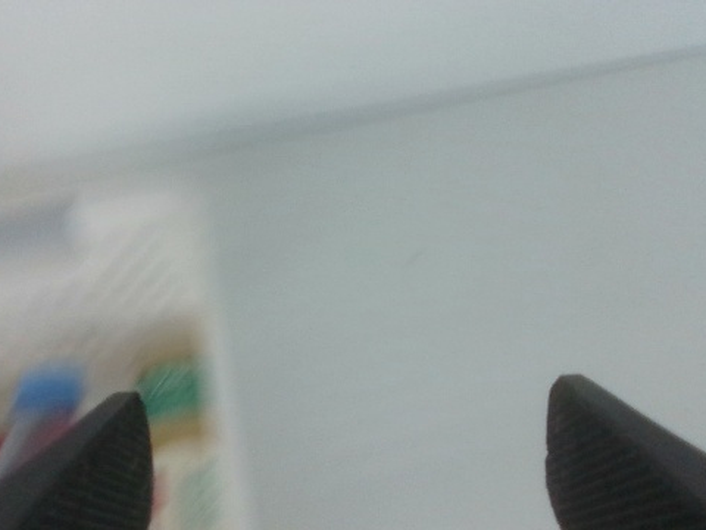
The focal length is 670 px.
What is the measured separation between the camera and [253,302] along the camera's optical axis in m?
0.432

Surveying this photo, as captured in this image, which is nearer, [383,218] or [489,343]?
[489,343]

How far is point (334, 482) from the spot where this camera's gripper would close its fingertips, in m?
0.278

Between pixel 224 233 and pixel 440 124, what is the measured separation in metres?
0.176

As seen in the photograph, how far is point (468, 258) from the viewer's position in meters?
0.442

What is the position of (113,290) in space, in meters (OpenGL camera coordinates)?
(-0.128, -0.014, -0.353)

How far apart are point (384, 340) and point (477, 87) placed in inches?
8.39

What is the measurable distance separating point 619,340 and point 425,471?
14.5 cm

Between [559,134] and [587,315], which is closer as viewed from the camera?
[587,315]

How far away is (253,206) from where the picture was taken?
0.465m

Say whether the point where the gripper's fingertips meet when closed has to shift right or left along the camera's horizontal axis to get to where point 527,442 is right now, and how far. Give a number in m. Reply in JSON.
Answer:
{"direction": "right", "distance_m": 0.100}

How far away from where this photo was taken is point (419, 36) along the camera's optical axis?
0.445 meters

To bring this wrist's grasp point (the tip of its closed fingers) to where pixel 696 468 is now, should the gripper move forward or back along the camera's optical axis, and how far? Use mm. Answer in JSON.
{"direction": "back", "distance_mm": 33}

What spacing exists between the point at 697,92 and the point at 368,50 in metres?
0.246

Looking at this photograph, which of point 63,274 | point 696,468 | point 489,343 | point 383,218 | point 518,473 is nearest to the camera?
point 696,468

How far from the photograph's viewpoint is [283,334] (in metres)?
0.422

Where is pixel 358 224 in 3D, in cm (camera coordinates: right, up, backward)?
(0.3, 2.8, -45.6)

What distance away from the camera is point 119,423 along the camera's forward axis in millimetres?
102

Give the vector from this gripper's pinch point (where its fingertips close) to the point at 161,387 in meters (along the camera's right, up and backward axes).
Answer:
(-0.103, -0.035, -0.233)

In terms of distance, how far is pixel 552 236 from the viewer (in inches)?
17.64

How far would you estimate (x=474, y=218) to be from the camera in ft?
1.495

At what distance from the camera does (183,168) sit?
0.480m

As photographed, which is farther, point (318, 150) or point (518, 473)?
point (318, 150)

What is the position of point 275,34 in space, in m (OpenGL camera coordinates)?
(-0.049, 0.145, -0.418)

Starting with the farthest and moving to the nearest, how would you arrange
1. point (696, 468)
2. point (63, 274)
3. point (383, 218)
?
point (383, 218), point (63, 274), point (696, 468)

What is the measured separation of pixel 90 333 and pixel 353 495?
179 mm
